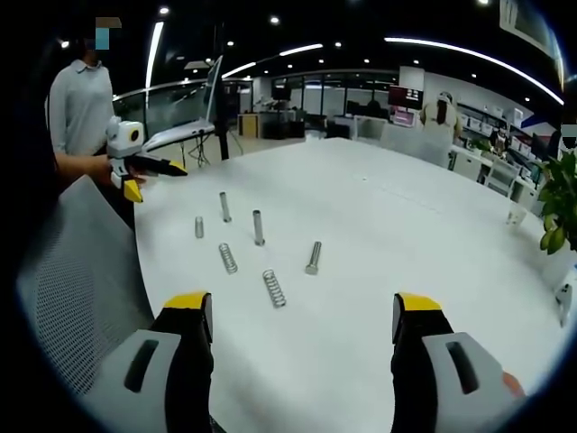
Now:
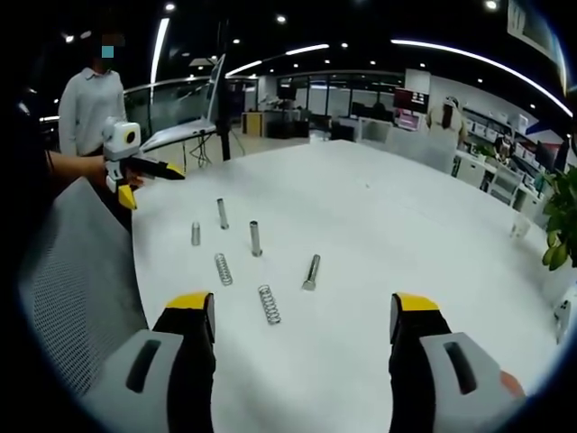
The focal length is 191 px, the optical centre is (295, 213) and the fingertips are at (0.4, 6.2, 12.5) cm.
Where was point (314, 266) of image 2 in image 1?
[316, 252]
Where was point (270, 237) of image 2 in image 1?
[272, 228]
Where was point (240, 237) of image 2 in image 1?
[242, 229]
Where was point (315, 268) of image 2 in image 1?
[316, 254]
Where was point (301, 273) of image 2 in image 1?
[303, 259]
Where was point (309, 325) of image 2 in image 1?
[313, 307]
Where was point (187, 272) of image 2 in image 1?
[191, 264]
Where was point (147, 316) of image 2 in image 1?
[152, 308]
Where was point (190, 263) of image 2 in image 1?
[194, 256]
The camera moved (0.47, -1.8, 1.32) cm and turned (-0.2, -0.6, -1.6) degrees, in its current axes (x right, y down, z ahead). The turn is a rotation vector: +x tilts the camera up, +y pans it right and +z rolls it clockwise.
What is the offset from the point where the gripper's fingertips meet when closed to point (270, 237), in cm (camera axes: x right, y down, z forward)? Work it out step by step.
In image 1: (272, 228)
Lens distortion: too large to triangulate
Depth by eye ≈ 33.0 cm
Right of the camera ≈ -4.3 cm
Down from the camera ≈ 4.3 cm
Offset = (right, down, depth) − fingertips = (-4.3, 4.3, 33.0) − (0.4, 6.2, 12.5) = (-4.7, -1.9, 20.5) cm
Between the fingers? no
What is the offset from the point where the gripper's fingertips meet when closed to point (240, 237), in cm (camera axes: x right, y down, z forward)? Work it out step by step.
In image 1: (242, 229)
Lens distortion: too large to triangulate
Depth by eye ≈ 32.6 cm
Right of the camera ≈ -9.7 cm
Down from the camera ≈ 4.3 cm
Offset = (right, down, depth) − fingertips = (-9.7, 4.3, 32.6) − (0.4, 6.2, 12.5) = (-10.1, -1.9, 20.1) cm
Between the fingers? no
